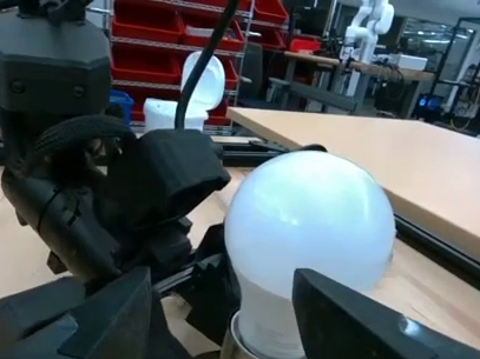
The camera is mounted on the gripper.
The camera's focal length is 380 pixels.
To point right at the lightbulb @ (309, 219), I need to shift 3.2 centimeters to the right and 0.8 centimeters up.
The approach-axis offset between the TCP and the lightbulb @ (309, 219) is 2.5 centimeters.
